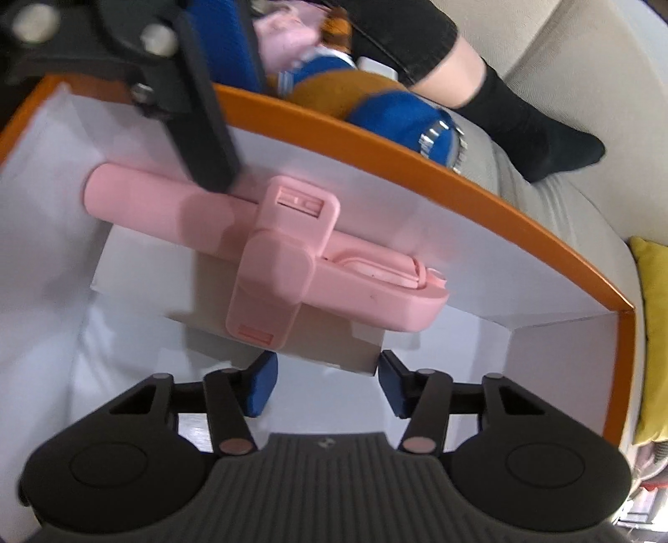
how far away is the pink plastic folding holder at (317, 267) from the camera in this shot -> 0.112 meters
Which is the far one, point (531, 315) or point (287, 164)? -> point (531, 315)
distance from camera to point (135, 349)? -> 0.144 meters
